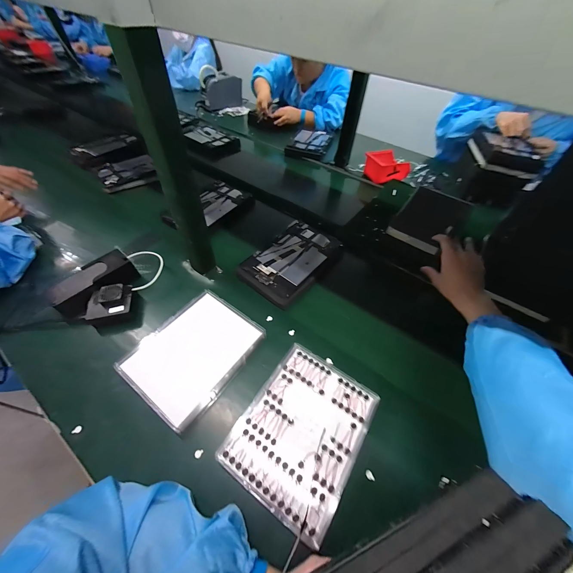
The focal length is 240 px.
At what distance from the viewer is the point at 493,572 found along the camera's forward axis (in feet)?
0.526

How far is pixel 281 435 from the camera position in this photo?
1.203ft

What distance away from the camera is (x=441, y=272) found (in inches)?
18.67

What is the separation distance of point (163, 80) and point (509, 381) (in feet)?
1.850

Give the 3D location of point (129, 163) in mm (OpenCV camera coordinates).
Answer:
(-557, -438, 868)

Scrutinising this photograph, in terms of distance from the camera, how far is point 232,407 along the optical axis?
1.340ft

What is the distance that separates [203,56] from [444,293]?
182.0cm

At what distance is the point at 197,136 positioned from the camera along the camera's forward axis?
3.286 feet

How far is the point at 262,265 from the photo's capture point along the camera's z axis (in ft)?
1.910

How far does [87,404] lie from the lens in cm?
40.4

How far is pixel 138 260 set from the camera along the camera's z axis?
0.572m

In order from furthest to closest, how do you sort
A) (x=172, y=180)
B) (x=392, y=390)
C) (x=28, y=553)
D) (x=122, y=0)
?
(x=392, y=390), (x=172, y=180), (x=122, y=0), (x=28, y=553)

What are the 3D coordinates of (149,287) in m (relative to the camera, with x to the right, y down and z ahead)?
(-0.289, 0.001, 0.515)

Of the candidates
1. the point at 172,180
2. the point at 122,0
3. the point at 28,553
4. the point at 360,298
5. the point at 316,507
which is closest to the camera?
the point at 28,553

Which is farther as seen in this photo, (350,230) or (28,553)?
(350,230)

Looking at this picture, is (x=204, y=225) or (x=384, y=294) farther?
(x=384, y=294)

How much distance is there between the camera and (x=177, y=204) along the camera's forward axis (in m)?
0.433

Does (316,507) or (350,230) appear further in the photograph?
(350,230)

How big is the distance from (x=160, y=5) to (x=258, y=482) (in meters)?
0.594

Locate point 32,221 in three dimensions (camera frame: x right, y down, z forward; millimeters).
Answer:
(-662, -169, 637)

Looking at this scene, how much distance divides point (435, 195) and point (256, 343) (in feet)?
2.055

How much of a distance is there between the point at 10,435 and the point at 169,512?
1324 mm

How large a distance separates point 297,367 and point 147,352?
0.271m
